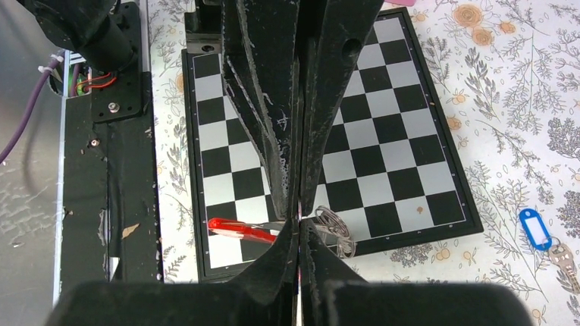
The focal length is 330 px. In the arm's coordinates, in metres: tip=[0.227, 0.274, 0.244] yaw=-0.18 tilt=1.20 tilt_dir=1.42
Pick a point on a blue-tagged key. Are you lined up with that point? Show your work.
Blue-tagged key: at (534, 227)
Spot straight below the gripper: (316, 268)
Offset right in the picture ≈ 0.248 m
Offset up in the picture ≈ 0.042 m
Picture right, in the arm's axes = (cos(yaw), sin(yaw)) = (cos(-0.18), sin(-0.18)) = (0.984, -0.179)
Picture up, in the arm's axes = (-sin(yaw), cos(yaw)) = (0.179, 0.984)
Move = offset right × picture right + offset up × picture up = 0.248 × (0.984, -0.179) + 0.042 × (0.179, 0.984) = (0.252, -0.003) m
Target = tip + move = (0.227, 0.274) + (0.252, -0.003) = (0.479, 0.271) m
Length of the move = √(0.252² + (-0.003)²) = 0.252 m
Lined up (within 0.02 m)? 0.252 ≥ 0.02, so no
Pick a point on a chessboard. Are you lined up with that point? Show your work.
Chessboard: at (393, 186)
Spot straight below the gripper: (316, 268)
Offset right in the picture ≈ 0.091 m
Offset up in the picture ≈ 0.089 m
Picture right, in the arm's axes = (cos(yaw), sin(yaw)) = (cos(-0.18), sin(-0.18)) = (0.984, -0.179)
Picture up, in the arm's axes = (-sin(yaw), cos(yaw)) = (0.179, 0.984)
Move = offset right × picture right + offset up × picture up = 0.091 × (0.984, -0.179) + 0.089 × (0.179, 0.984) = (0.105, 0.071) m
Target = tip + move = (0.227, 0.274) + (0.105, 0.071) = (0.332, 0.345) m
Length of the move = √(0.105² + 0.071²) = 0.127 m
Lined up (within 0.02 m)? 0.127 ≥ 0.02, so no
